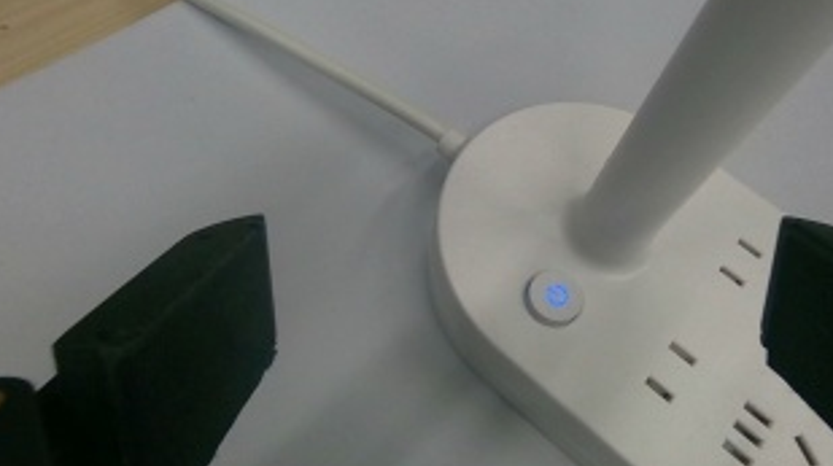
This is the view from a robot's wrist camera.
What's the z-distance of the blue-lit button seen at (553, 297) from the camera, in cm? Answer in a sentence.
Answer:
Seen from the camera, the blue-lit button seen at (553, 297) lies at a depth of 15.9 centimetres.
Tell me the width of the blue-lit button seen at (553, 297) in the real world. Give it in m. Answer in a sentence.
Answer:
A gripper closing on the blue-lit button seen at (553, 297) needs an opening of about 0.015 metres.
